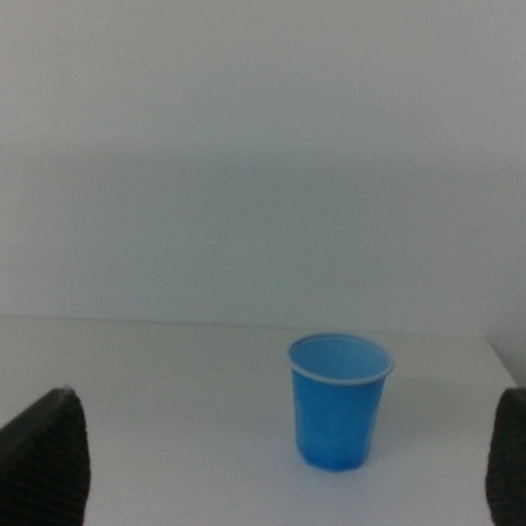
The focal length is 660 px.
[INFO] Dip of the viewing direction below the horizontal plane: 18 deg
